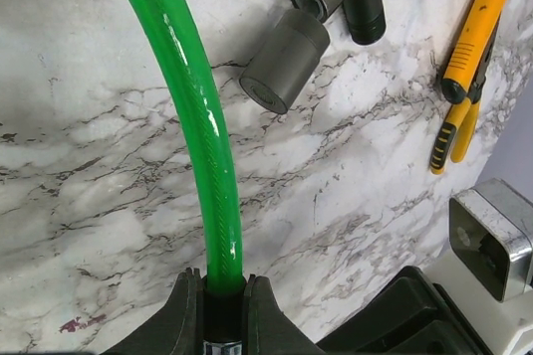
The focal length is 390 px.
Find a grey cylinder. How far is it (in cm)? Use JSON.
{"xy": [280, 70], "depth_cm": 17.3}
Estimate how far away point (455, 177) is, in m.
0.509
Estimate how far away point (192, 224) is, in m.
0.233
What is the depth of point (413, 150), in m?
0.382
